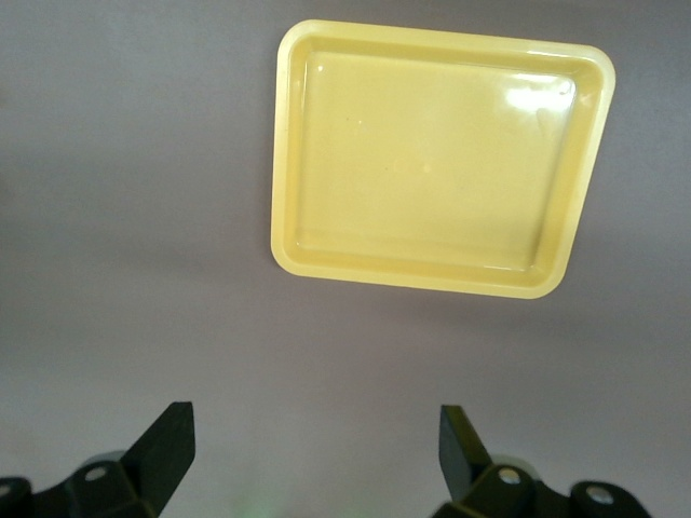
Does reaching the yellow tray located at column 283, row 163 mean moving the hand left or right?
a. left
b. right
a. left

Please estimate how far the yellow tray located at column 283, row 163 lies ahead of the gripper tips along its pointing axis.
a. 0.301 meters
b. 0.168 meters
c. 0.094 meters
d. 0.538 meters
a. 0.301 meters

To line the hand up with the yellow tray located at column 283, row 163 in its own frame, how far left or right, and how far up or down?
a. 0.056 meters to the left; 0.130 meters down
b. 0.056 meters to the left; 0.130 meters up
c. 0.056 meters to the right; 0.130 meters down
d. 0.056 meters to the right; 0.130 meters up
b. 0.056 meters to the left; 0.130 meters up

